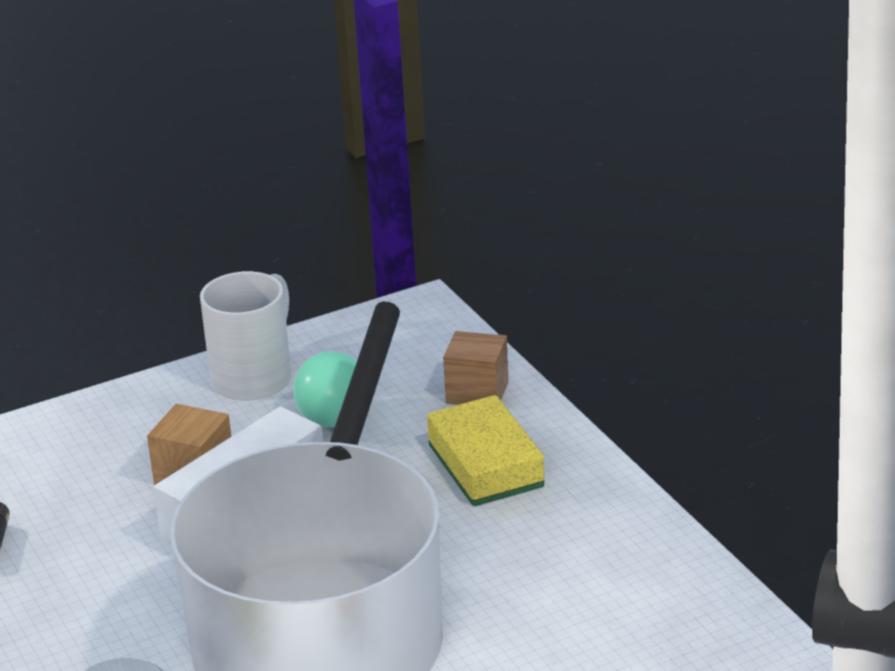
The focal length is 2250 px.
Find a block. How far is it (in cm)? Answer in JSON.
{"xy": [185, 438], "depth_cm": 187.9}
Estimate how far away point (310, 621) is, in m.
1.59
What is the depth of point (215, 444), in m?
1.89
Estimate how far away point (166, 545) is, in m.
1.84
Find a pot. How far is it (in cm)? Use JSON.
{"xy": [314, 550], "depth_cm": 180.1}
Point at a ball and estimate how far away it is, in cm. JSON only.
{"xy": [323, 386], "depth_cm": 193.1}
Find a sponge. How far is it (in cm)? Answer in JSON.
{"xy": [486, 450], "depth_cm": 187.3}
